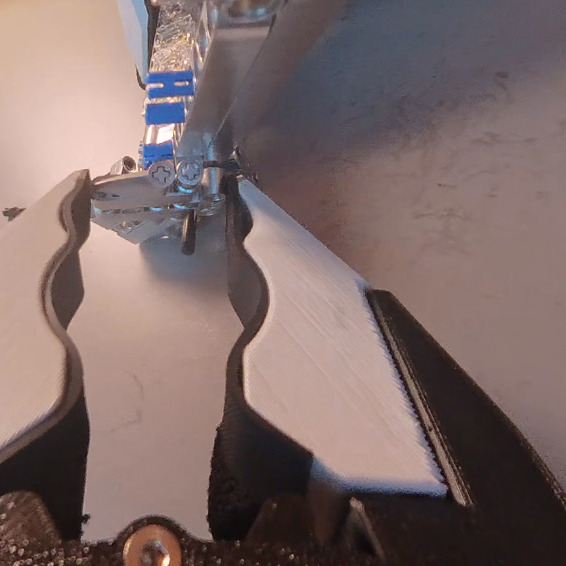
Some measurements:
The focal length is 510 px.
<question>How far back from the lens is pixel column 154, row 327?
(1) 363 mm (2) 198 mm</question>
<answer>(2)</answer>
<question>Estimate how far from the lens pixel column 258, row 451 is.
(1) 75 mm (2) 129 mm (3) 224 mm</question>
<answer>(1)</answer>
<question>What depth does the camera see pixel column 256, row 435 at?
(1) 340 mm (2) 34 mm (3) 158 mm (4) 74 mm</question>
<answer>(4)</answer>
